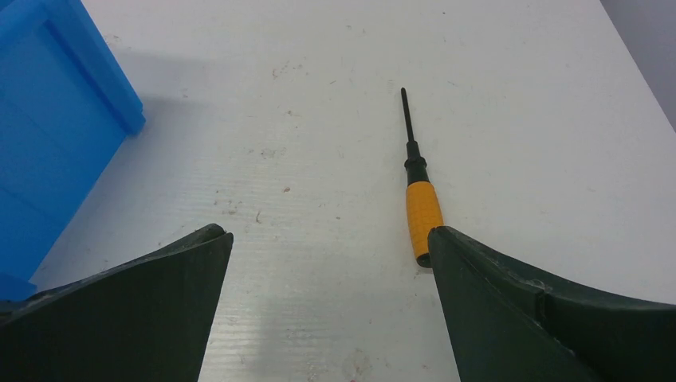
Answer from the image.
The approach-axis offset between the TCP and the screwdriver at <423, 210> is 0.048 m.
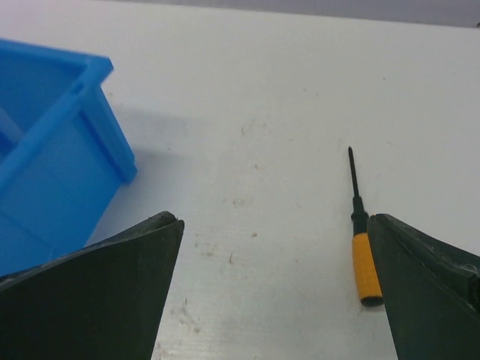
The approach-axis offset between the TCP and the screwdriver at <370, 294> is 0.006 m.
